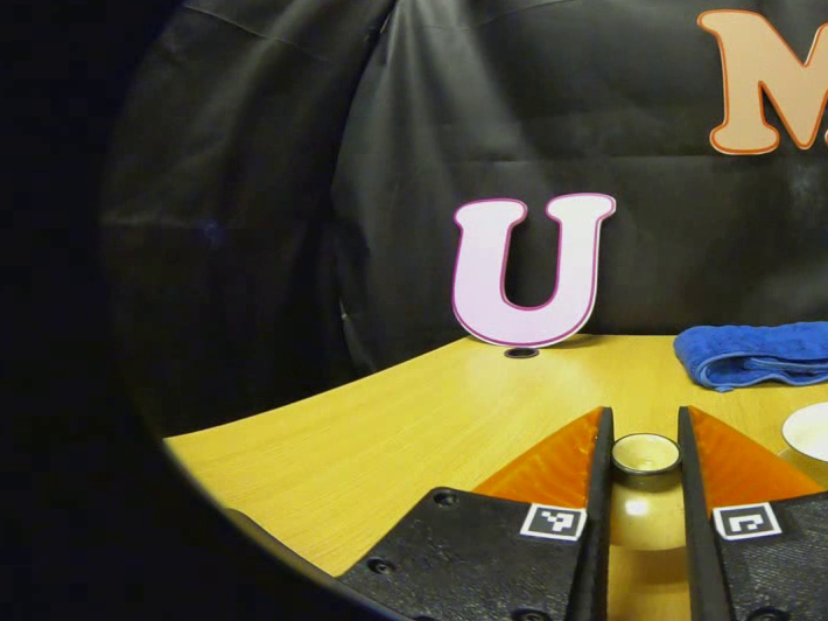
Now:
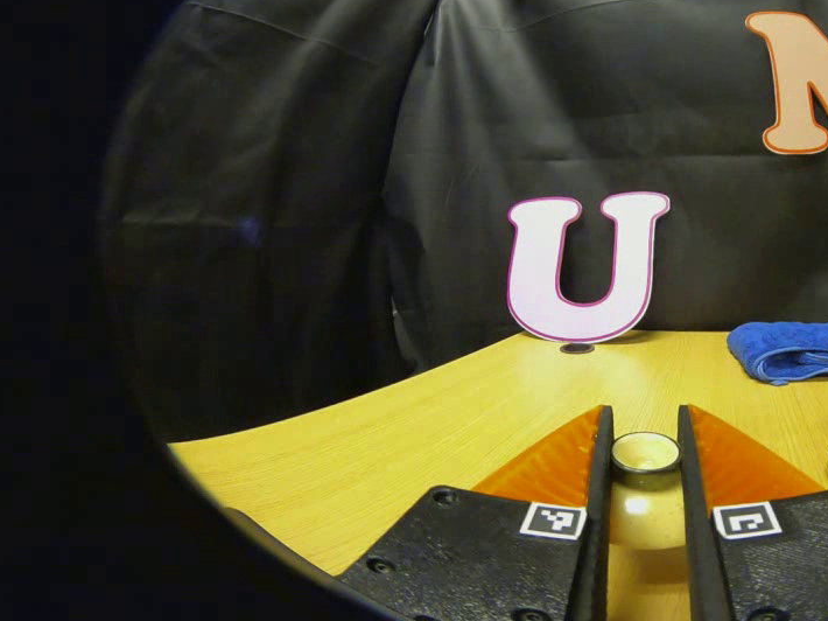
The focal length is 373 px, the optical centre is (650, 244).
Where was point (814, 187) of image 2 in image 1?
[764, 188]
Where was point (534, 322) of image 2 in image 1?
[479, 326]
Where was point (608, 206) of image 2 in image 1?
[553, 207]
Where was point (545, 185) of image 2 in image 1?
[491, 186]
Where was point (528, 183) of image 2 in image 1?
[475, 185]
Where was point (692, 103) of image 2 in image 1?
[639, 103]
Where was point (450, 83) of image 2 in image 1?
[401, 82]
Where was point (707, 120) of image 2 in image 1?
[654, 120]
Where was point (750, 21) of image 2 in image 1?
[703, 19]
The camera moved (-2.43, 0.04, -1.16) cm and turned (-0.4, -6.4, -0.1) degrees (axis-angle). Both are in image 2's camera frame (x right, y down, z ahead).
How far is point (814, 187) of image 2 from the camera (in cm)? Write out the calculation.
In image 1: (764, 188)
Lens distortion: too large to triangulate
Depth ≈ 60.1 cm
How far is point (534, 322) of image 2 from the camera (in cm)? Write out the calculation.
In image 1: (479, 326)
Lens distortion: too large to triangulate
Depth ≈ 62.1 cm
